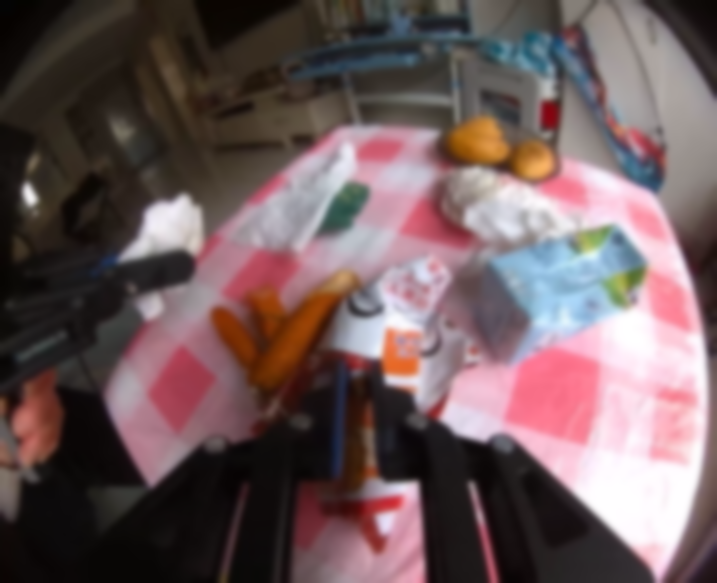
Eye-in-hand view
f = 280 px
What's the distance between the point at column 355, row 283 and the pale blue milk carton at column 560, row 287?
0.121 m

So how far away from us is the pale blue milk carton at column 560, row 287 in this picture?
0.112 m

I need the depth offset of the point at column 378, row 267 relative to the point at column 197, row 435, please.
0.054 m

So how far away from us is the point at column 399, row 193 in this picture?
0.245 m

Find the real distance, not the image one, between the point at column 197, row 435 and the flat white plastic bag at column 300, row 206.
0.192 m

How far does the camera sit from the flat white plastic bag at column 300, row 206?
0.220 m

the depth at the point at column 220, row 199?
1.331 m

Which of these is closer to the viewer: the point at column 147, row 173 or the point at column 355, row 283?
the point at column 355, row 283

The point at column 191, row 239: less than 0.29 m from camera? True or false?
true

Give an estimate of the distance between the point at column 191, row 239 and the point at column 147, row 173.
4.180 m

